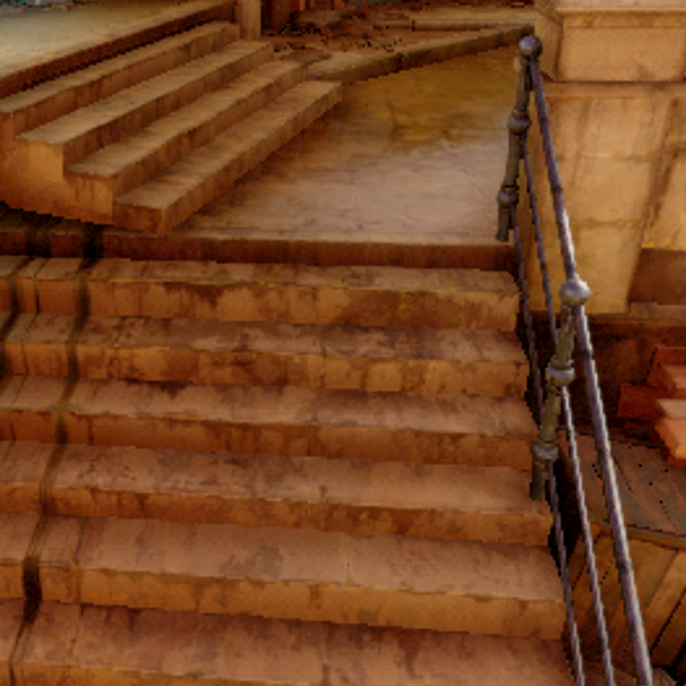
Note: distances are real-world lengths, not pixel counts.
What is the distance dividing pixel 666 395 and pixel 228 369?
223 cm

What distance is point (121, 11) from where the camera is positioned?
6.25m

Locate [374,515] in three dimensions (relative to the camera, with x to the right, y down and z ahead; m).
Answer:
(0.09, 0.70, 3.64)

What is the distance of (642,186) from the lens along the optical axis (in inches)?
159

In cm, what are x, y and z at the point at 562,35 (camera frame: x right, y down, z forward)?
(91, -134, 369)

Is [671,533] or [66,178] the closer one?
[671,533]

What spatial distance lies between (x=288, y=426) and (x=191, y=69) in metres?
3.09

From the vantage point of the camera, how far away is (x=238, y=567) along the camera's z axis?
11.3 ft

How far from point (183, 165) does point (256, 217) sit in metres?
0.62

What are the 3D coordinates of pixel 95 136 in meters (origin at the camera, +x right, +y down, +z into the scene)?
(-1.38, -1.15, 4.38)

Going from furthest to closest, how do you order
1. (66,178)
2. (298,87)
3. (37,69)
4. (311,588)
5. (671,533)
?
(298,87)
(37,69)
(66,178)
(671,533)
(311,588)

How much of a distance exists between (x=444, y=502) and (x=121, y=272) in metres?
1.85

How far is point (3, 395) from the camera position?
3.74m

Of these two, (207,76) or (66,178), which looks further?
(207,76)

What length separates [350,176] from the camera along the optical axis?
16.6 ft

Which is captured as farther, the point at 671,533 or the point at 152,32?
the point at 152,32

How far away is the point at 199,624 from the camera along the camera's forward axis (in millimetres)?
3439

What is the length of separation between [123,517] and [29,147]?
2.00 meters

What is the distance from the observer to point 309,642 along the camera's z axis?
343cm

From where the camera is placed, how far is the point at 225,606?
11.4 feet

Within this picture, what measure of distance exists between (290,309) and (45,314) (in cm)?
124

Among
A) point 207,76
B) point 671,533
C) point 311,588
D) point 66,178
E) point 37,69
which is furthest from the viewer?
point 207,76

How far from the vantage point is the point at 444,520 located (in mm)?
3663
